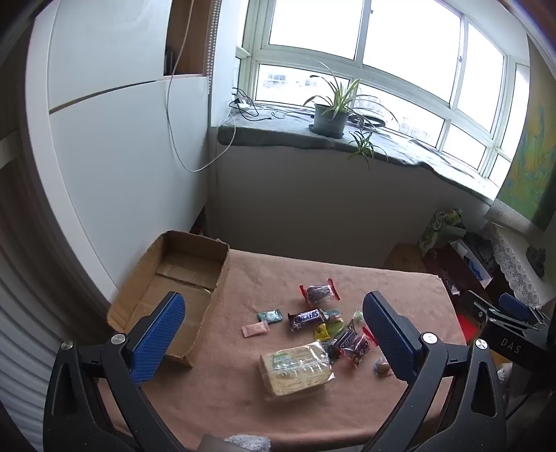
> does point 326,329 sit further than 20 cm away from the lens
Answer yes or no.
yes
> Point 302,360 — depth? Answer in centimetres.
29.7 cm
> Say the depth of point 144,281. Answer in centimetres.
37.6 cm
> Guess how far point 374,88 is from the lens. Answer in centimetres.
113.3 cm
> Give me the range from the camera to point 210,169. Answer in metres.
0.819 m
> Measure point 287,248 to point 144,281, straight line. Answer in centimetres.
77.0 cm
